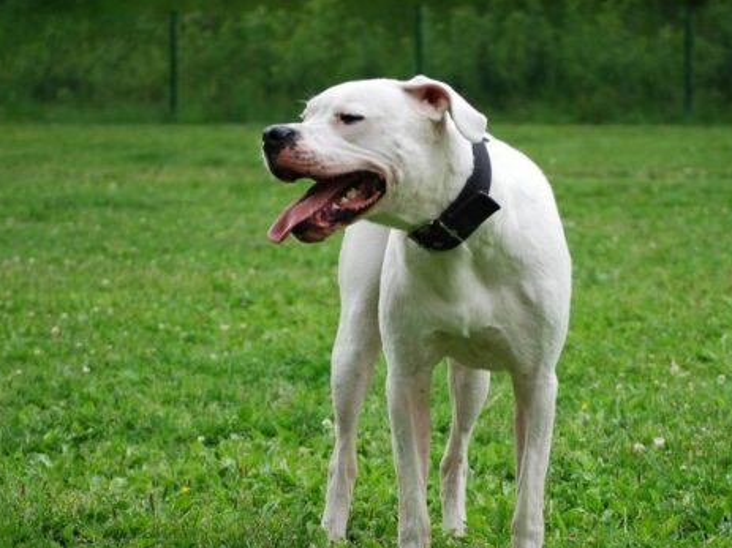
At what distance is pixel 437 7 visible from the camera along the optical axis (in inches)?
1321

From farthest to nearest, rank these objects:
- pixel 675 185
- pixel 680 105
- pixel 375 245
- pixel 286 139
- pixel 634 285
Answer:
pixel 680 105
pixel 675 185
pixel 634 285
pixel 375 245
pixel 286 139

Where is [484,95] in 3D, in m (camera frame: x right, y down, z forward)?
(2.30, -3.47, 25.12)

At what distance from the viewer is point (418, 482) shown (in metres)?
4.32

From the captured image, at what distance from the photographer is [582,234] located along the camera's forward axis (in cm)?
1154

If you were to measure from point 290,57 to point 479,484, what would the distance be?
68.4 feet

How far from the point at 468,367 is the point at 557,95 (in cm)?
2080

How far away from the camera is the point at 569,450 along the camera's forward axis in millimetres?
5584

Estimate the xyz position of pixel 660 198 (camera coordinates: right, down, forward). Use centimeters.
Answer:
(316, -82, 1381)

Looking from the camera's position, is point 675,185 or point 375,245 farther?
point 675,185

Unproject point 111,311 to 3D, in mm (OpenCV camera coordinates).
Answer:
(-1671, 251, 8634)

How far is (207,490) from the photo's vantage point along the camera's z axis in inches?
208

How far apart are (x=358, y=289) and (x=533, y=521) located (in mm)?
1097

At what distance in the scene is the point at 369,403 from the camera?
6.59 m

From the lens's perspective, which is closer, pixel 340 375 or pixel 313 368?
pixel 340 375

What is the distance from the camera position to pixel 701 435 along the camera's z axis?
567 cm

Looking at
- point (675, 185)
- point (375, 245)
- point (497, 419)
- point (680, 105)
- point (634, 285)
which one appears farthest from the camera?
point (680, 105)

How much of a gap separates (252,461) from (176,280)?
14.2 ft

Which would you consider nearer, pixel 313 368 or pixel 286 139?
pixel 286 139

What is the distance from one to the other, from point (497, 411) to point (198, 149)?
45.1 feet

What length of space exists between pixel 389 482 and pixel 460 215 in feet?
5.79

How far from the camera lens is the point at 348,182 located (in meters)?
3.88

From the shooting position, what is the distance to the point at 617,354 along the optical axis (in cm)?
727
